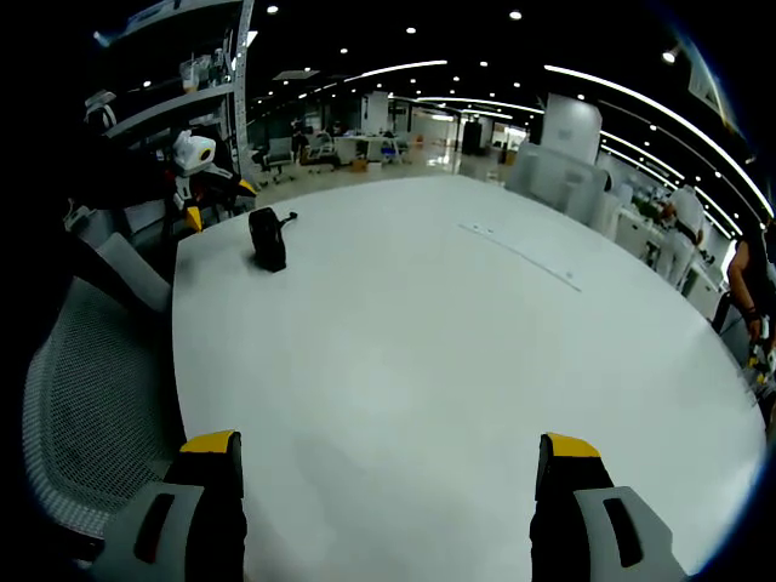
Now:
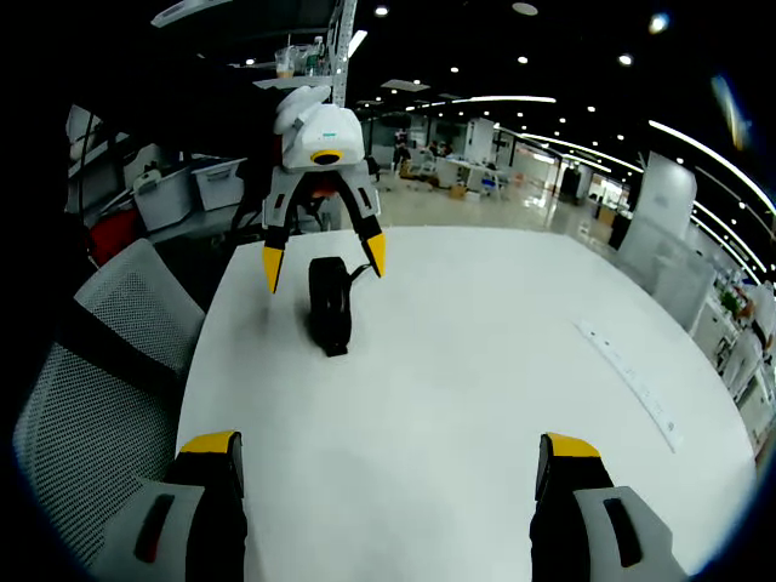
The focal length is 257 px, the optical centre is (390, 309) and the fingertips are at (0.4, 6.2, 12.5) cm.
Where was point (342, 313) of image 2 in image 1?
[278, 242]
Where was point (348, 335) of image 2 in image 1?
[284, 256]
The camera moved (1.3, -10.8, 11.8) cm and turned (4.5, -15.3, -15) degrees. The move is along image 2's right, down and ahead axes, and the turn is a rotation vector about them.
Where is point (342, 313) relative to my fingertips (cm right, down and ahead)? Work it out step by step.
In image 1: (278, 242)
Lens distortion: too large to triangulate
Depth by eye: about 28.0 cm
Right of the camera = (x - centre x) * depth / focal length = (342 - 390) * 28.0 / 257 = -5.2 cm
Down from the camera = (y - centre y) * depth / focal length = (313 - 309) * 28.0 / 257 = 0.4 cm
Offset = (right, down, depth) - fingertips = (-5.2, 0.4, 28.0) - (0.4, 6.2, 12.5) = (-5.6, -5.8, 15.5) cm
Would the fingertips close on that exact spot? no
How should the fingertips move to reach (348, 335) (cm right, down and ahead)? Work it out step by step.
In image 1: (284, 256)
Lens distortion: too large to triangulate
Depth by eye: about 28.5 cm
Right of the camera = (x - centre x) * depth / focal length = (348 - 390) * 28.5 / 257 = -4.7 cm
Down from the camera = (y - centre y) * depth / focal length = (335 - 309) * 28.5 / 257 = 2.9 cm
Offset = (right, down, depth) - fingertips = (-4.7, 2.9, 28.5) - (0.4, 6.2, 12.5) = (-5.1, -3.3, 16.0) cm
Would the fingertips close on that exact spot? no
